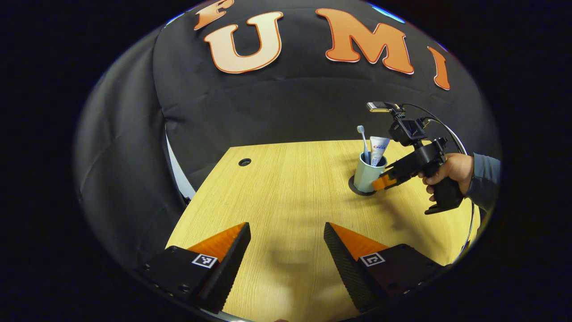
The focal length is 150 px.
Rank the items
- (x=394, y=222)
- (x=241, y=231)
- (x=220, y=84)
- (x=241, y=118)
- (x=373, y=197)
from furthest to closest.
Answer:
(x=241, y=118) > (x=220, y=84) > (x=373, y=197) > (x=394, y=222) > (x=241, y=231)

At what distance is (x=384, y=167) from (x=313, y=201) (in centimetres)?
21.1

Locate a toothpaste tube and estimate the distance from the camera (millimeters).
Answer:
(379, 147), 281 millimeters

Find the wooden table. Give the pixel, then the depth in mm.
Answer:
(286,188), 417 mm

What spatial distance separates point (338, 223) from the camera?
293 mm

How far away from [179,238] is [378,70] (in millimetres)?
939

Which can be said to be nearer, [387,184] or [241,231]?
[241,231]

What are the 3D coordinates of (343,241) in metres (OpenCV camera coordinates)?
(0.050, 0.076, 0.098)

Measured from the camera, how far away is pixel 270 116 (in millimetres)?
542

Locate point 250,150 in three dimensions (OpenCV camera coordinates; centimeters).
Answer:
(-15.6, -6.3, 62.7)

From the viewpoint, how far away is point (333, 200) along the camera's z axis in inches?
13.95

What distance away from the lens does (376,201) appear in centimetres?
31.8

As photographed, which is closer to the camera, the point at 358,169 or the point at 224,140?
the point at 358,169

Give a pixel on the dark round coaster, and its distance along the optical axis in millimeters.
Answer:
(353, 187), 377 millimeters

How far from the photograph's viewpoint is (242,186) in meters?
0.447

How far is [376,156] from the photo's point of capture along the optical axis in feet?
0.961

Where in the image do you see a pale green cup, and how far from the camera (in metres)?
[367,172], 0.312 metres

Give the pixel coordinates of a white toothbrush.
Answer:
(362, 136)

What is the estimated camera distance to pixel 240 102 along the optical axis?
0.496m

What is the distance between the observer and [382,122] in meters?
0.521

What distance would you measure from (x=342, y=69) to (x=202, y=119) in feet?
2.046

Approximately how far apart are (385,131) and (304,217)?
23.57 inches
